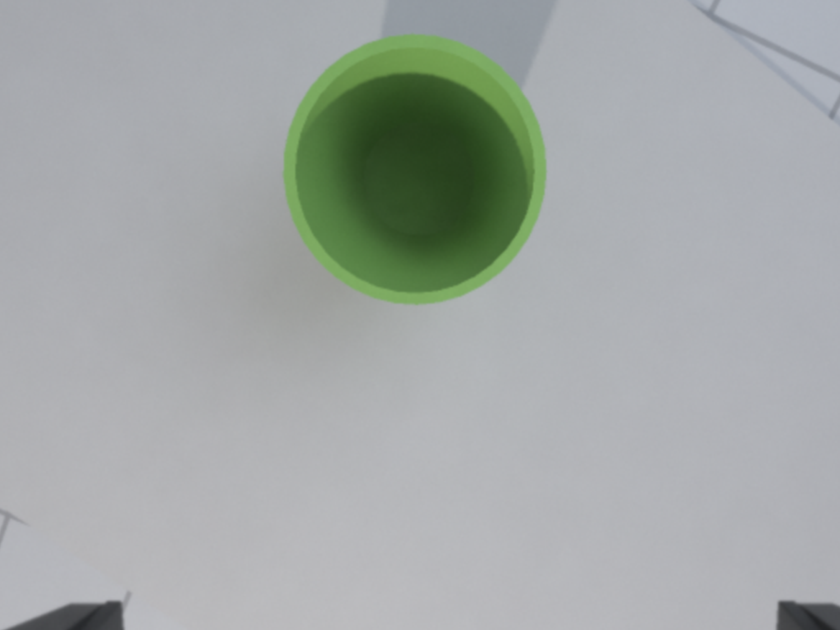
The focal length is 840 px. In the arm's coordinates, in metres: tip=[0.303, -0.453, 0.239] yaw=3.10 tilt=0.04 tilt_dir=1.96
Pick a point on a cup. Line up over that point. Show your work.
Cup: at (414, 169)
Spot straight below the gripper: (435, 340)
Error right in the image ≈ -0.007 m
Error up in the image ≈ 0.063 m
Image right, in the arm's axes = (cos(yaw), sin(yaw)) = (cos(3.10), sin(3.10)) = (-0.999, 0.042)
Image up, in the arm's axes = (-sin(yaw), cos(yaw)) = (-0.042, -0.999)
Move = error right × image right + error up × image up = -0.007 × (-0.999, 0.042) + 0.063 × (-0.042, -0.999) = (0.004, -0.063) m
Target = tip + move = (0.303, -0.453) + (0.004, -0.063) = (0.307, -0.516) m
Distance to move = √(0.004² + (-0.063)²) = 0.063 m
Already lined up (within 0.02 m)? 0.063 ≥ 0.02, so no
